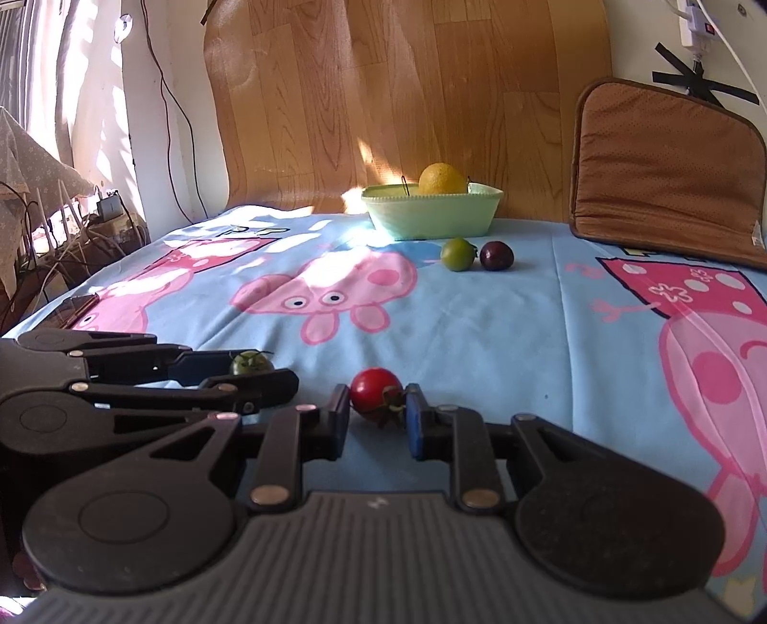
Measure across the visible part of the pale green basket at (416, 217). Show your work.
True size: about 15.1 cm
Edge pixels: (368, 213), (496, 208)
Size in the image = sqrt((496 - 368)^2 + (213 - 208)^2) = 128 px
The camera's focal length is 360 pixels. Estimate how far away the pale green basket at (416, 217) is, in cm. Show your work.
Depth = focal length * true size / size in the image = 360 * 15.1 / 128 = 42.5 cm
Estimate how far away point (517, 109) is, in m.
0.450
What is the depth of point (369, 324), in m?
0.243
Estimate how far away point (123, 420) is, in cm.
8.8
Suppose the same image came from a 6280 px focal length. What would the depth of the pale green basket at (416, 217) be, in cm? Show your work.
Depth = focal length * true size / size in the image = 6280 * 15.1 / 128 = 740.8 cm
